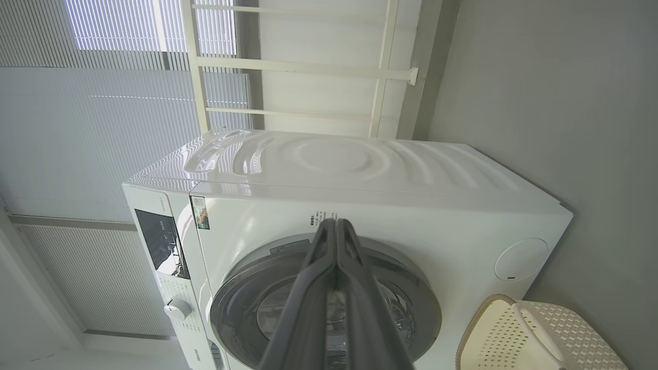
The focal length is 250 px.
[request] What distance is the white rail at (309, 67) from the camera at? Use inches.
[reply] 39.6 in
[request] What distance is the point at (73, 97) from the camera at? Use inches.
[reply] 45.0 in
[request] What distance is the point at (500, 219) from the camera at? Use inches.
[reply] 16.2 in
[request] What distance is the point at (94, 252) from the camera at? Use inches.
[reply] 60.5 in
[request] What distance is the point at (63, 294) from the camera at? Use inches.
[reply] 67.1 in
